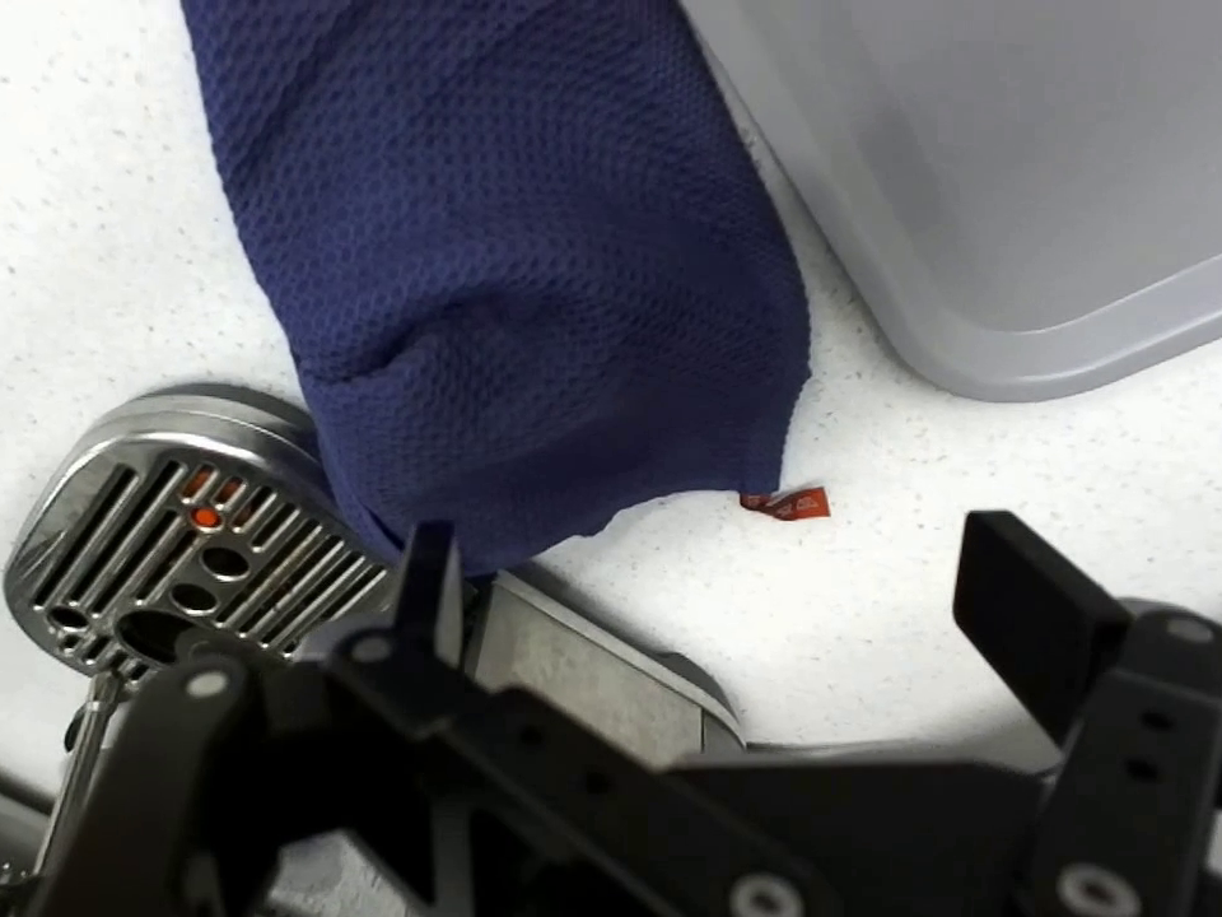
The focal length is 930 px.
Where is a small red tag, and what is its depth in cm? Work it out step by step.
Pixel: (794, 502)
Edge pixels: (747, 509), (828, 501)
Apparent size = sqrt((828 - 747)**2 + (509 - 501)**2) = 81 px
Actual size ~ 3.2 cm
Distance from the camera = focal length * actual size / apparent size = 930 * 3.2 / 81 = 36.7 cm
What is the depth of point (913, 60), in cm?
26.2
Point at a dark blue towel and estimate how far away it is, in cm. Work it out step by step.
Pixel: (513, 280)
Edge pixels: (272, 305), (752, 164)
Apparent size = sqrt((752 - 272)**2 + (305 - 164)**2) = 500 px
Actual size ~ 14.8 cm
Distance from the camera = focal length * actual size / apparent size = 930 * 14.8 / 500 = 27.5 cm
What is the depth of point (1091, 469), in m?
0.353
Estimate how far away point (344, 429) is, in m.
0.292
